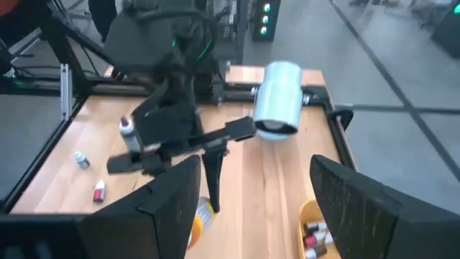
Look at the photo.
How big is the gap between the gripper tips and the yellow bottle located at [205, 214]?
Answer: About 165 mm
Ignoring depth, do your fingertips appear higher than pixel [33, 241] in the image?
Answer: Yes
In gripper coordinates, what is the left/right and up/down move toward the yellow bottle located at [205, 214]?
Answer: Left 37 mm, down 120 mm
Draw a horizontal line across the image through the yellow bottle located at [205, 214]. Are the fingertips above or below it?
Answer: Above
